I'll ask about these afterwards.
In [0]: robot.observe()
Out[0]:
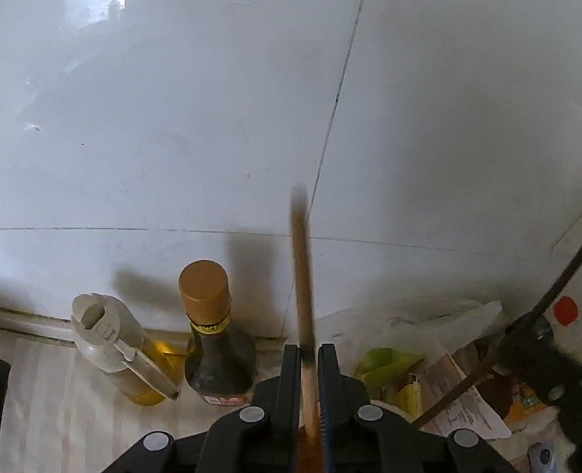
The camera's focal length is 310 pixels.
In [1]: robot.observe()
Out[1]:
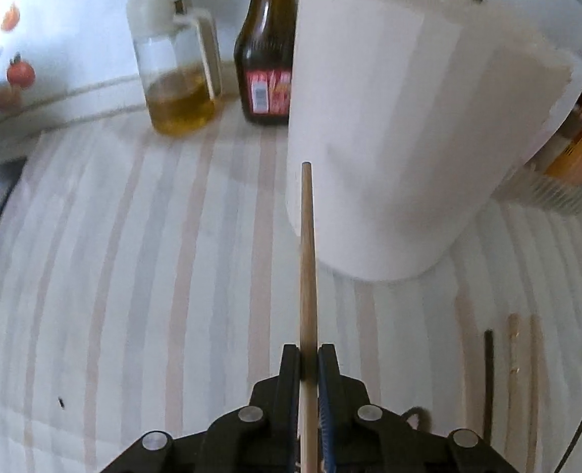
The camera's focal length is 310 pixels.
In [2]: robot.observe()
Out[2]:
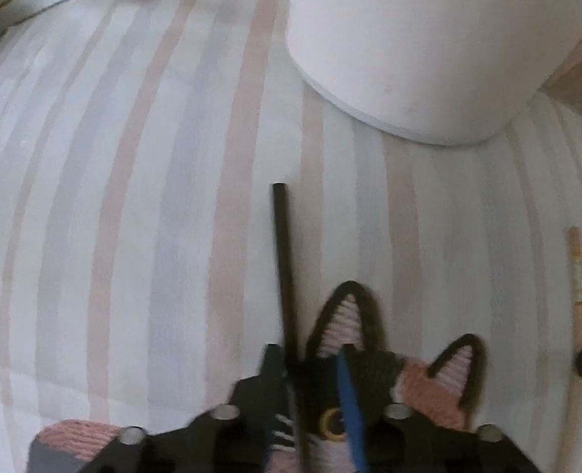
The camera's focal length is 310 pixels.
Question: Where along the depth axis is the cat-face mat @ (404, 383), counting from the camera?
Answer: 11.5 centimeters.

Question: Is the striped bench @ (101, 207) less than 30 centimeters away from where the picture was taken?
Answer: Yes.

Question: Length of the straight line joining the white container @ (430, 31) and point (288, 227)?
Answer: 9.8 centimeters.

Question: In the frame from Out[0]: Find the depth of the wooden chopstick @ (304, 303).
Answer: 12.3 centimeters.

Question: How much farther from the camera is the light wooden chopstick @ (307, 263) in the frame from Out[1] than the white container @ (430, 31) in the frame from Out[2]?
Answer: 4.8 centimeters.

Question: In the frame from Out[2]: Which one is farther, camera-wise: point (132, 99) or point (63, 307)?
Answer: Point (132, 99).

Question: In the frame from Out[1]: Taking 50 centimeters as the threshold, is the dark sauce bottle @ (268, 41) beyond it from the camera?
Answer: No.

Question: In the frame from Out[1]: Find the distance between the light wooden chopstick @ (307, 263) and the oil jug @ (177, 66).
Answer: 24.5 centimeters.

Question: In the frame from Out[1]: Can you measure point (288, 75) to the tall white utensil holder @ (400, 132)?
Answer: 18.3 centimeters.

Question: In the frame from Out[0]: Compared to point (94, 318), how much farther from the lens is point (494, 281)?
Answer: 6.0 centimeters.

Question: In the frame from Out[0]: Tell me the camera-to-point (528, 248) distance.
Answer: 23.3 centimeters.

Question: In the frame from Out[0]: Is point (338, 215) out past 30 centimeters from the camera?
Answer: No.

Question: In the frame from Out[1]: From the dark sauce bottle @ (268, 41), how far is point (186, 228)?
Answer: 18.2 centimeters.

